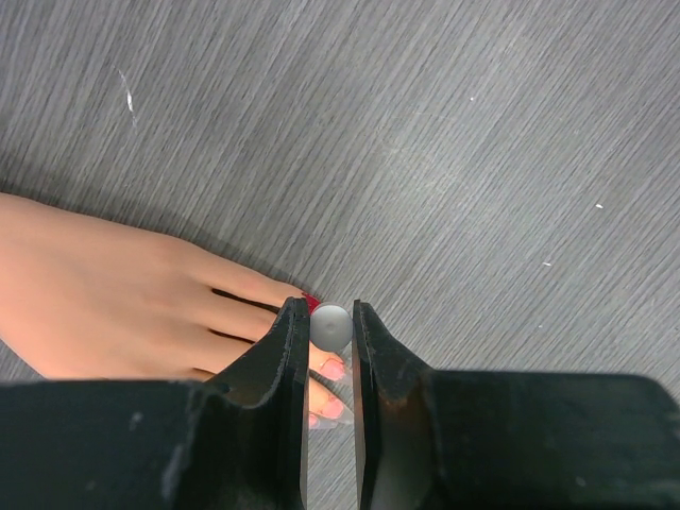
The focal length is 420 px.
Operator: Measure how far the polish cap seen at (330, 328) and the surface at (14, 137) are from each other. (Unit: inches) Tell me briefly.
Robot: About 6.5 inches.
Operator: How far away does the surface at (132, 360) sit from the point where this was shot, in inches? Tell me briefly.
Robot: The depth is 6.7 inches.
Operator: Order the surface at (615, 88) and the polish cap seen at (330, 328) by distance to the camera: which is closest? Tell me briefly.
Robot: Should be the polish cap seen at (330, 328).
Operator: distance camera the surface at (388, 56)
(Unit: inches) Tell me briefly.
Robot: I'd estimate 6.8 inches.
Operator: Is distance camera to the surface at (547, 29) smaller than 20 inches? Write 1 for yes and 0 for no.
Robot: 1
